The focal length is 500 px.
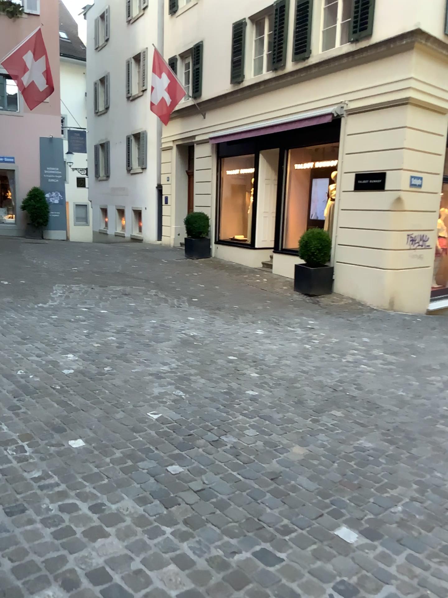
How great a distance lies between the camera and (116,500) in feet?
7.43

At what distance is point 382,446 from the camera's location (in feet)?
10.6

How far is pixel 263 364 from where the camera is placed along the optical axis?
492cm

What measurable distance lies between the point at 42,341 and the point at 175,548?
332 cm

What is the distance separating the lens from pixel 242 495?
2.44 m

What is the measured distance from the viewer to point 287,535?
216cm

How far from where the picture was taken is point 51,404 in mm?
3312

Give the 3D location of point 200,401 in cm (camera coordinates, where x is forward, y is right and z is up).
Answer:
(368, -17, -81)

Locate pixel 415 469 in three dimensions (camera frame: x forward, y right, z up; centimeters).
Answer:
(295, 114, -105)

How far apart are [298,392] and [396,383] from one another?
3.86 ft

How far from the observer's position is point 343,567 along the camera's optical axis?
1.99 metres

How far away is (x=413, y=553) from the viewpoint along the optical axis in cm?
213

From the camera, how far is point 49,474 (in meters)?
2.43

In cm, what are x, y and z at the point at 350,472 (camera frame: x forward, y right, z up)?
(282, 72, -102)

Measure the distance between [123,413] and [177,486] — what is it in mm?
938

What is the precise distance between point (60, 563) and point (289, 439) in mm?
1712
